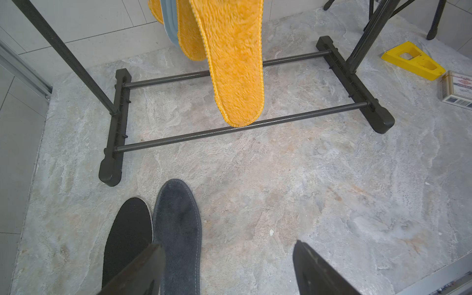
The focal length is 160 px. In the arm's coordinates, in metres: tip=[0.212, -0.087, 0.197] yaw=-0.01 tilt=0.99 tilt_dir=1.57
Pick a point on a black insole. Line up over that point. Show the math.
Black insole: at (127, 234)
Where the gripper would land: (232, 252)
Error right in the picture: about -0.172 m
Error up in the picture: about 0.025 m
Picture right, in the arm's axes = (cos(yaw), sin(yaw)) = (cos(-0.01), sin(-0.01)) = (1.000, -0.010)
Picture up, in the arm's axes = (-sin(yaw), cos(yaw)) = (0.010, 1.000)
Move = error right * picture right + error up * picture up = -0.172 * (1.000, -0.010) + 0.025 * (0.010, 1.000) = (-0.172, 0.027) m
Target = tip + move = (0.212, -0.087) + (-0.172, 0.027) = (0.040, -0.060) m
Length of the move = sqrt((-0.172)^2 + 0.027^2) = 0.174 m
Lined up before moving (within 0.02 m)? 0.174 >= 0.02, so no
